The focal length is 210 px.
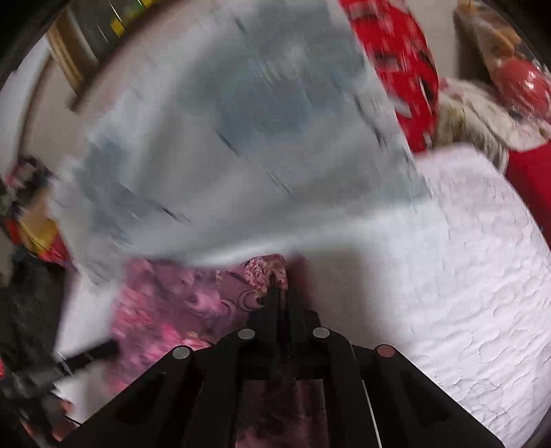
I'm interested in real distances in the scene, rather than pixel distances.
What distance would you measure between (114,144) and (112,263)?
194 mm

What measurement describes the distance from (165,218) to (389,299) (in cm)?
22.1

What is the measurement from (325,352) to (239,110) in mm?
161

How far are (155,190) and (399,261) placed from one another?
0.230 metres

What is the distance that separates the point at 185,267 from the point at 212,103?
17.1 cm

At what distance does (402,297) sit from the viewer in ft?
0.415

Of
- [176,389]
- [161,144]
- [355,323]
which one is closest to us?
[176,389]

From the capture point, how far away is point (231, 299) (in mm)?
161

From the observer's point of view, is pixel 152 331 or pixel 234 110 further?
pixel 152 331

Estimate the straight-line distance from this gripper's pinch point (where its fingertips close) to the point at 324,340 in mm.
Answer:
56

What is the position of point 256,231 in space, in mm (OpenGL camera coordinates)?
(-22, 3, -204)

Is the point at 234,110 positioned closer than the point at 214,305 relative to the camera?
Yes

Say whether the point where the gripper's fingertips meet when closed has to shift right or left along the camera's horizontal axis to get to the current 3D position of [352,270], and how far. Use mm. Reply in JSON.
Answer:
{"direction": "right", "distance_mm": 56}

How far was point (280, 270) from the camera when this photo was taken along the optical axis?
6.14 inches

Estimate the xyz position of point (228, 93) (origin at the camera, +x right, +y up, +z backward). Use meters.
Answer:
(-0.039, 0.108, -0.131)

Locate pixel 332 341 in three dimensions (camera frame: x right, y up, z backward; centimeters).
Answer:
(2.1, -4.2, -7.5)

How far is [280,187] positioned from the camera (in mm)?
169

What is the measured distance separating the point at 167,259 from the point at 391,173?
0.844ft

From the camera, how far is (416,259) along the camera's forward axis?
0.137m

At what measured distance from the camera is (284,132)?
143 mm

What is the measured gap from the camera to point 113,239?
23.0 centimetres

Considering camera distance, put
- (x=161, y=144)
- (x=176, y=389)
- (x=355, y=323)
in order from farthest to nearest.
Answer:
(x=161, y=144) → (x=355, y=323) → (x=176, y=389)

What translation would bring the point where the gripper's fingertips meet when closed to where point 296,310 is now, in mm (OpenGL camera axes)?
(7, 0, 30)

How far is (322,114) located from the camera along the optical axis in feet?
0.437

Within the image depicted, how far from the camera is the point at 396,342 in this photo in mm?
110

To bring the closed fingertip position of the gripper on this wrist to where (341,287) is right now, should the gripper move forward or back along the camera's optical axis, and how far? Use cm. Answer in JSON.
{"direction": "forward", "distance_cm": 2.4}

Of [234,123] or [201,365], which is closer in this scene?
[201,365]
